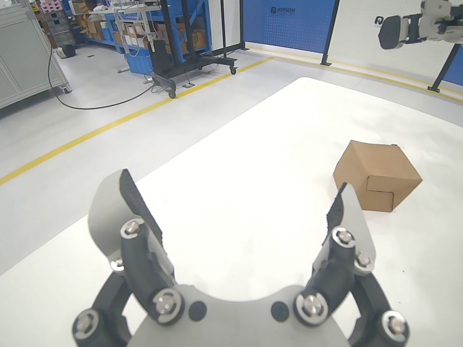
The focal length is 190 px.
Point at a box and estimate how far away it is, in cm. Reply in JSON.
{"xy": [383, 177], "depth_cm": 26.0}
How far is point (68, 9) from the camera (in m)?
3.562
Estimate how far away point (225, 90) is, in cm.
215.1
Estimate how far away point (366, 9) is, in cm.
216.4
